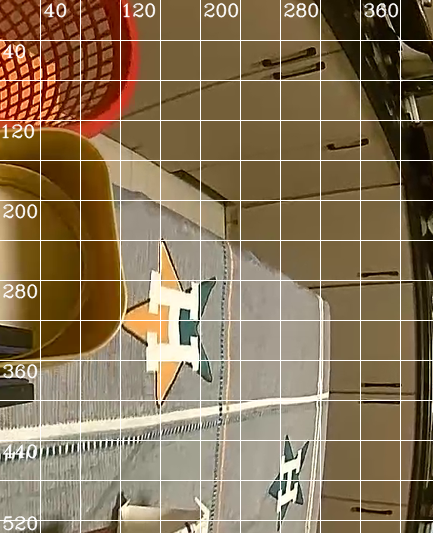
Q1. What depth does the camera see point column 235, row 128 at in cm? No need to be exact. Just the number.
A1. 131

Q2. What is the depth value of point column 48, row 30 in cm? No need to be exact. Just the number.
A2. 30

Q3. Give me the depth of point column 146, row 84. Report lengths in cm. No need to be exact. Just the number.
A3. 110

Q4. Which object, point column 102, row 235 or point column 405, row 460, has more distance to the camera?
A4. point column 405, row 460

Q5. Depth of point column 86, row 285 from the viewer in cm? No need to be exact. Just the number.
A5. 13

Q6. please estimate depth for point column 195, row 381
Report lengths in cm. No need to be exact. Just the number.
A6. 32

